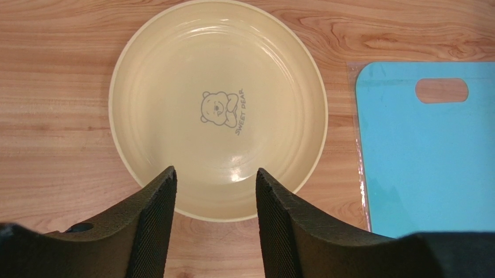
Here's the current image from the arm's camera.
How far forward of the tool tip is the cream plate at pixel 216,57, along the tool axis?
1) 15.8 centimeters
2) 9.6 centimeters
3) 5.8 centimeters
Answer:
1
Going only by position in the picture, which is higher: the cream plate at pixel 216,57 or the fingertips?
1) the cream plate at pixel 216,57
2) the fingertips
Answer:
1
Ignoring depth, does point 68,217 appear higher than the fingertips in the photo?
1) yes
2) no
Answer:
2
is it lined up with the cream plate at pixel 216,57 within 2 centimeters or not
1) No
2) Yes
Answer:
1
